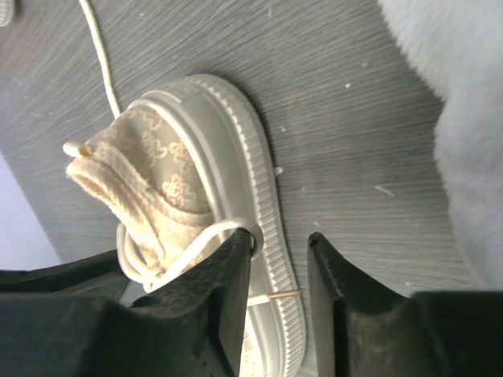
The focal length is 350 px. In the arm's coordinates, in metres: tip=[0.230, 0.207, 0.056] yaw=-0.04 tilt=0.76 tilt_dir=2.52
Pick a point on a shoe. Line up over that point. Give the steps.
Shoe: at (174, 166)
Where the gripper would land: (334, 198)
Error right in the image ≈ -0.061 m
Error up in the image ≈ 0.020 m
Image right, in the arm's axes = (cos(yaw), sin(yaw)) = (cos(-0.04), sin(-0.04)) = (0.999, -0.040)
Image up, in the arm's axes = (-sin(yaw), cos(yaw)) = (0.040, 0.999)
Move = error right * image right + error up * image up = -0.061 * (0.999, -0.040) + 0.020 * (0.040, 0.999) = (-0.060, 0.022) m
New position = tip + move = (0.230, 0.207) + (-0.060, 0.022) = (0.170, 0.229) m
Distance to move = sqrt((-0.060)^2 + 0.022^2) = 0.064 m
Lined up already (within 0.02 m)? 0.064 >= 0.02, so no
